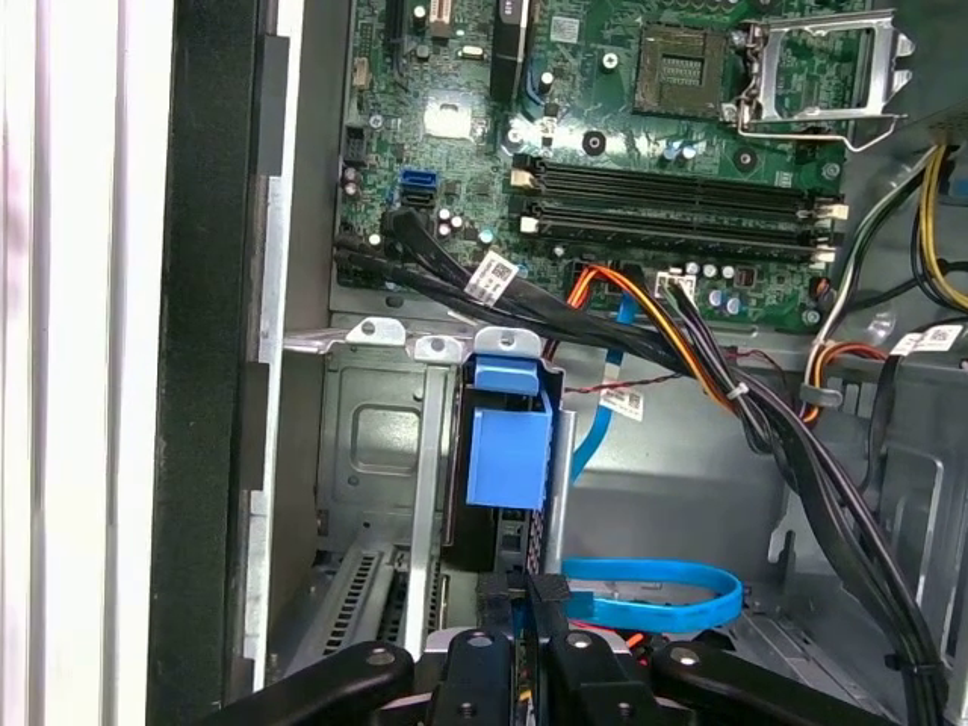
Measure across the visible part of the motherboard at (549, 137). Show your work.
Physical size ≈ 24.5 cm
Opposite edges: (345, 117), (843, 167)
Size in pixels = √((843 − 345)² + (167 − 117)²) = 501 px
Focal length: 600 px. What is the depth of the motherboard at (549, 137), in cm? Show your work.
Depth = focal length × physical size ÷ size in pixels = 600 × 24.5 ÷ 501 = 29.3 cm
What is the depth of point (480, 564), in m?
0.168
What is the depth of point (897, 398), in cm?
24.9
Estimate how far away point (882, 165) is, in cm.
30.4
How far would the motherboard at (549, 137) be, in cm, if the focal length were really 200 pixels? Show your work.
Depth = focal length × physical size ÷ size in pixels = 200 × 24.5 ÷ 501 = 9.8 cm
